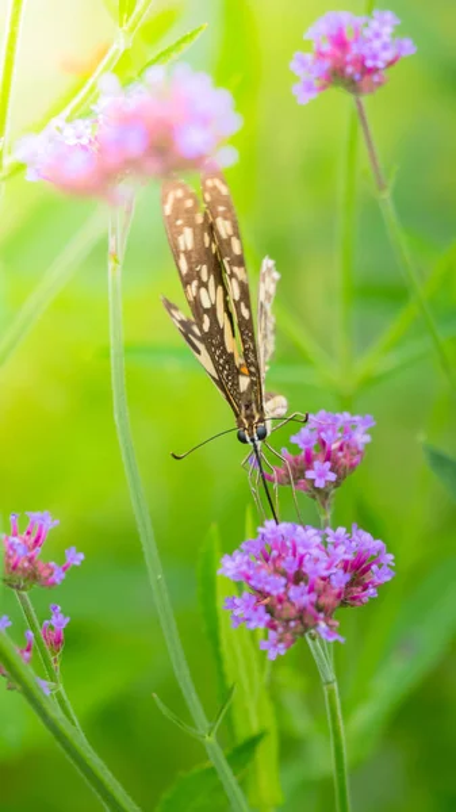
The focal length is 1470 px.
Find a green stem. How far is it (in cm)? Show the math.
Position in the image: (145, 516)
Endpoints: (112, 215), (234, 808)
Span in the image = sqrt((234 - 112)^2 + (808 - 215)^2) = 605 px
True span ≈ 10.6 cm
Depth = focal length * true span / span in the image = 1470 * 10.6 / 605 = 25.8 cm
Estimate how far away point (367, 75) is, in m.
0.322
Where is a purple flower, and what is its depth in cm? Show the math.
Position in the image: (135, 133)
Endpoints: (27, 168), (233, 106)
Span in the image = sqrt((233 - 27)^2 + (168 - 106)^2) = 215 px
True span ≈ 3.8 cm
Depth = focal length * true span / span in the image = 1470 * 3.8 / 215 = 26.0 cm
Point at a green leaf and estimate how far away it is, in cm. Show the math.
Position in the image: (249, 698)
Endpoints: (214, 539), (271, 804)
Span in the image = sqrt((271 - 214)^2 + (804 - 539)^2) = 271 px
True span ≈ 5.4 cm
Depth = focal length * true span / span in the image = 1470 * 5.4 / 271 = 29.3 cm
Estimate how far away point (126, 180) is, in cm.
26.4
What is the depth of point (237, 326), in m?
0.290
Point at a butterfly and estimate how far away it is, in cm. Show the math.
Position in the image: (222, 303)
Endpoints: (181, 182), (268, 498)
Span in the image = sqrt((268 - 181)^2 + (498 - 182)^2) = 328 px
True span ≈ 6.6 cm
Depth = focal length * true span / span in the image = 1470 * 6.6 / 328 = 29.6 cm
